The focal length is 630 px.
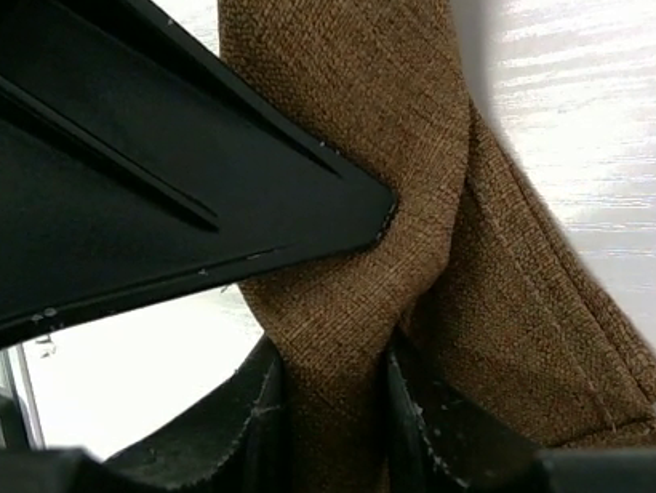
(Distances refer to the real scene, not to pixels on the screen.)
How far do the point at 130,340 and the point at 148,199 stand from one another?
0.446ft

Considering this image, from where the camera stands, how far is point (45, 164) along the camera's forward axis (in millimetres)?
102

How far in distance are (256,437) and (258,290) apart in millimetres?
45

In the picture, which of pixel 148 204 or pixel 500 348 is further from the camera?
pixel 500 348

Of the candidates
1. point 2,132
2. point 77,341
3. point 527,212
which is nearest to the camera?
point 2,132

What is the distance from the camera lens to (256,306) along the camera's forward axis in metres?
0.132

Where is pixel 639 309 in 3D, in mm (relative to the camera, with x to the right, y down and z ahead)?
(58, 12, 114)

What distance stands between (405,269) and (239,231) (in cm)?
3.3

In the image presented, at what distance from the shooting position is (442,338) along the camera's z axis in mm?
138

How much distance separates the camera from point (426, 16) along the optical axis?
11.9 centimetres

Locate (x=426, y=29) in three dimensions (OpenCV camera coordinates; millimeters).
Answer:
(19, -41, 119)

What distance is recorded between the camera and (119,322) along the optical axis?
232 millimetres

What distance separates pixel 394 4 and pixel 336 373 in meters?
0.072

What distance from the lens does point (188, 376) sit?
0.695 feet

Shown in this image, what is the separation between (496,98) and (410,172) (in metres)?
0.022

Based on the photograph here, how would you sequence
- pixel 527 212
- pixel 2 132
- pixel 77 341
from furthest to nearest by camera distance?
1. pixel 77 341
2. pixel 527 212
3. pixel 2 132

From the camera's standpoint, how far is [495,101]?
0.404 ft

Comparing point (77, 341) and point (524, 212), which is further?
point (77, 341)

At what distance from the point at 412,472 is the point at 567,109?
7.1 centimetres

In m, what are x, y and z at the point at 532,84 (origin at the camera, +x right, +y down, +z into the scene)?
(0.039, -0.031, 0.118)

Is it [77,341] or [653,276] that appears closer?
[653,276]

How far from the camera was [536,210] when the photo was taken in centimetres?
12.2

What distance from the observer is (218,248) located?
11.2 centimetres
